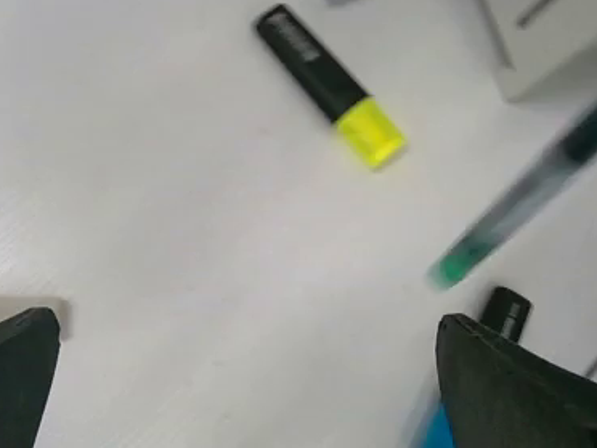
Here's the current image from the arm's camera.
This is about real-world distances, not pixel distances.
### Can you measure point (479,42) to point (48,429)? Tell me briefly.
I'd say 322 millimeters.

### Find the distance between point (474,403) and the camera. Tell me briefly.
Roughly 123 millimeters from the viewpoint.

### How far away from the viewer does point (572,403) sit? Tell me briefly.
90 millimeters, roughly.

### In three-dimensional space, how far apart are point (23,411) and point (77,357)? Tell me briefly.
roughly 181 millimeters

